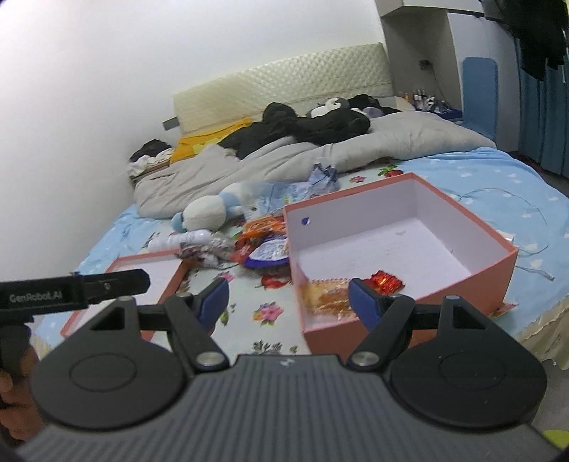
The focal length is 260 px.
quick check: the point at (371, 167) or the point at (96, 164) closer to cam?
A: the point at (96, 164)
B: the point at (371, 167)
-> B
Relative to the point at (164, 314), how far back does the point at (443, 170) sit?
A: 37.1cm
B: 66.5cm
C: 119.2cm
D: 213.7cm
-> B
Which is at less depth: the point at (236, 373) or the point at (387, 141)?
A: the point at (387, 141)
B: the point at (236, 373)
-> B
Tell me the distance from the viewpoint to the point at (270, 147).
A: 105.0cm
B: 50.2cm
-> A
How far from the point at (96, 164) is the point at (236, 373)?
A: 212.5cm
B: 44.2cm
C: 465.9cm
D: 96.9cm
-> A
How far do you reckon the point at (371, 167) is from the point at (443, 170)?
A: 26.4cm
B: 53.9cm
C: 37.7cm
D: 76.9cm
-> A
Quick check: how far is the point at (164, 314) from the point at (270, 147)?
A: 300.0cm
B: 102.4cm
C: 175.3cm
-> B
